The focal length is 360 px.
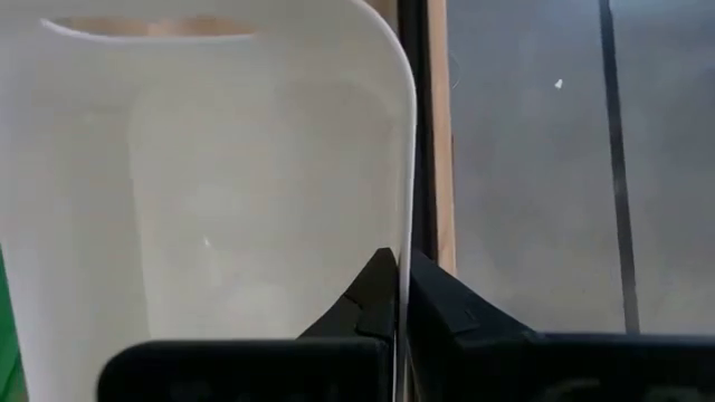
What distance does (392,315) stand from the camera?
0.067 meters

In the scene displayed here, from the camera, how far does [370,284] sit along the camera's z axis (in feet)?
0.258

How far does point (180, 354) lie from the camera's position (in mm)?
34

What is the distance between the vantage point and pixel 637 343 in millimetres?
35

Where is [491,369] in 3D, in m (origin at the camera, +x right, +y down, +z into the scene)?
(0.017, 0.022, 0.047)

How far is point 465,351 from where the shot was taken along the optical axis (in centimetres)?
5.5

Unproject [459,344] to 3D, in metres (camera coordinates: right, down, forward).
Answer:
(0.016, 0.023, 0.057)

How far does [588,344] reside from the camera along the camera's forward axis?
0.035m

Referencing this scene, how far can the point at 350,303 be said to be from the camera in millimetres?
70

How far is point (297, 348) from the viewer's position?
0.035m

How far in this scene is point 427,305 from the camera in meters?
0.073
